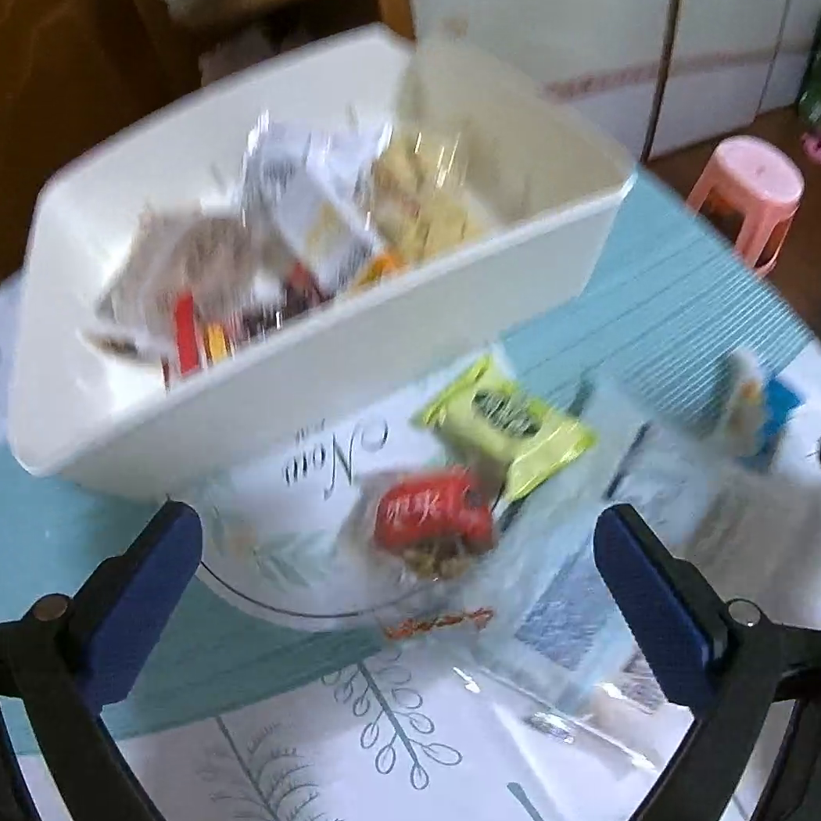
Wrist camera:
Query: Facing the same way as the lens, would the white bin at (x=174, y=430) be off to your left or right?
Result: left
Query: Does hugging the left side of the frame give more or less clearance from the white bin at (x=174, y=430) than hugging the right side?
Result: less
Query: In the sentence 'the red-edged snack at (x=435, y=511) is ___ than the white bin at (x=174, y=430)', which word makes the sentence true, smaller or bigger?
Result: smaller
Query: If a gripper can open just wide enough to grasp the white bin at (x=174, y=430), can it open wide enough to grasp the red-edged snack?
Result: yes
